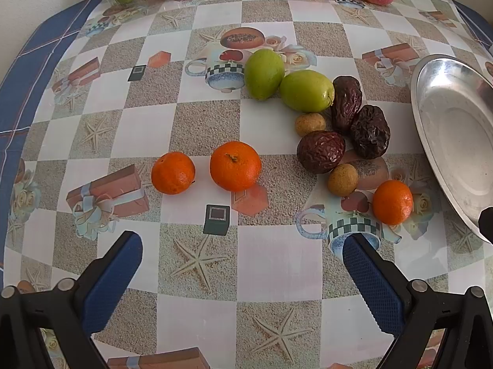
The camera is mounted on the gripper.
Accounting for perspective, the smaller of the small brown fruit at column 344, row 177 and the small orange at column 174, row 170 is the small brown fruit.
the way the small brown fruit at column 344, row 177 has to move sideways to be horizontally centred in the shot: left.
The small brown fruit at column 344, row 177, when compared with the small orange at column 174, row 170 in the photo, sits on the right.
